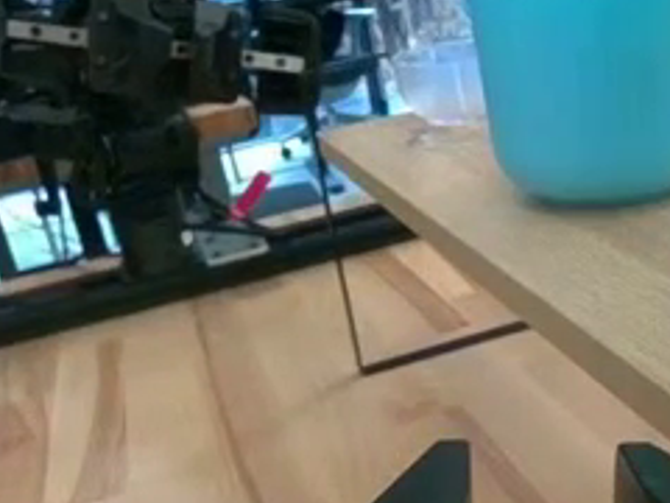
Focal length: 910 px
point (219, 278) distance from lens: 75.6 cm
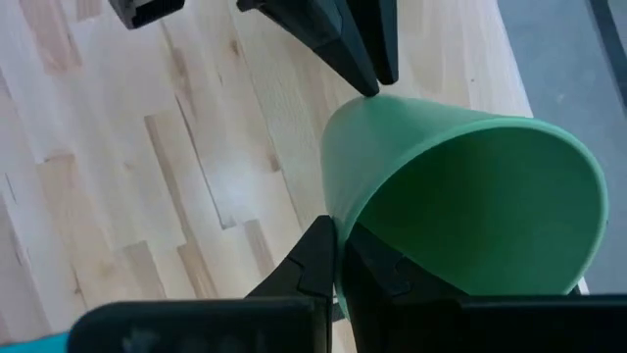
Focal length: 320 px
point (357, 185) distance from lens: 9.3 cm
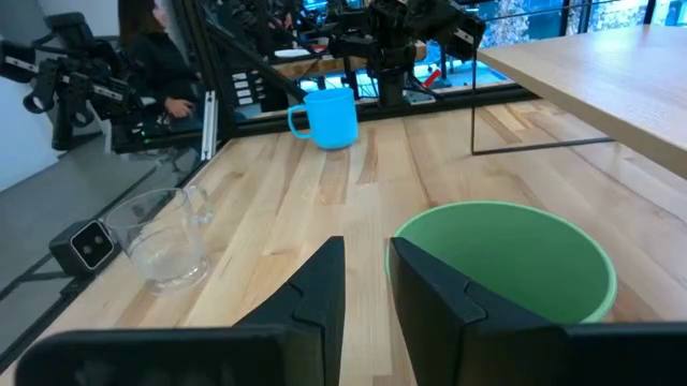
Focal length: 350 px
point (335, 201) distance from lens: 45.6 cm
